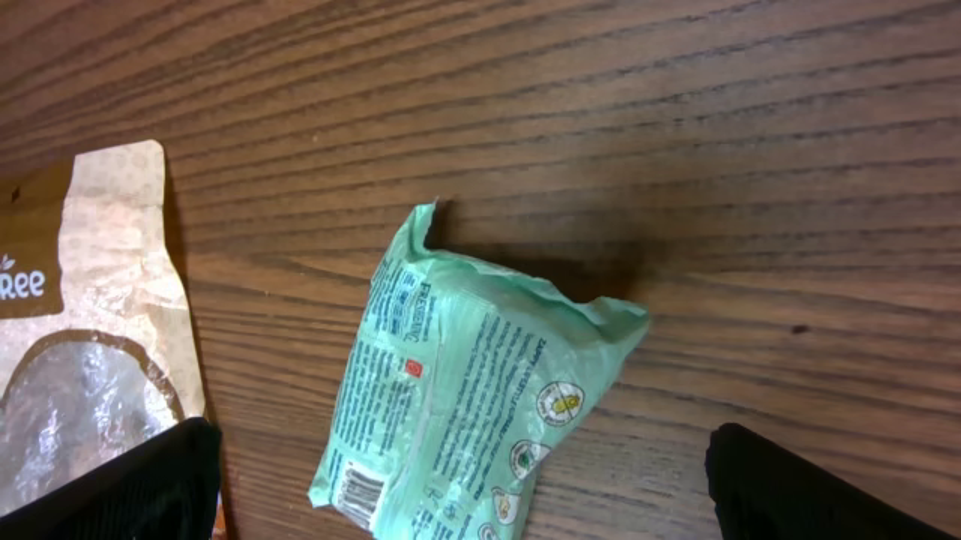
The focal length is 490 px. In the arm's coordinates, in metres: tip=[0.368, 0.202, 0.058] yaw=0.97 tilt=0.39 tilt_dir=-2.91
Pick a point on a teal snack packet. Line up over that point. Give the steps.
Teal snack packet: at (485, 362)
Spot straight below the gripper: (509, 388)
Offset right in the picture ≈ -0.006 m
Offset up in the picture ≈ 0.005 m
Picture right, in the arm's axes = (cos(yaw), sin(yaw)) = (cos(0.97), sin(0.97)) = (0.565, 0.825)
Picture up, in the arm's axes = (-sin(yaw), cos(yaw)) = (-0.825, 0.565)
Move = offset right × picture right + offset up × picture up = -0.006 × (0.565, 0.825) + 0.005 × (-0.825, 0.565) = (-0.008, -0.002) m
Target = tip + move = (0.368, 0.202) + (-0.008, -0.002) = (0.360, 0.200) m
Length of the move = √((-0.008)² + (-0.002)²) = 0.008 m
Lined up already (within 0.02 m)? 0.008 < 0.02, so yes
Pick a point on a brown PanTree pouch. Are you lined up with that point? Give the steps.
Brown PanTree pouch: at (98, 353)
Spot straight below the gripper: (509, 388)
Offset right in the picture ≈ -0.175 m
Offset up in the picture ≈ -0.018 m, ignoring height (the point only appears above the landing spot because of the viewpoint)
Picture right, in the arm's axes = (cos(yaw), sin(yaw)) = (cos(0.97), sin(0.97)) = (0.565, 0.825)
Picture up, in the arm's axes = (-sin(yaw), cos(yaw)) = (-0.825, 0.565)
Move = offset right × picture right + offset up × picture up = -0.175 × (0.565, 0.825) + (-0.018) × (-0.825, 0.565) = (-0.084, -0.155) m
Target = tip + move = (0.368, 0.202) + (-0.084, -0.155) = (0.284, 0.047) m
Length of the move = √((-0.084)² + (-0.155)²) = 0.176 m
Lined up (within 0.02 m)? 0.176 ≥ 0.02, so no
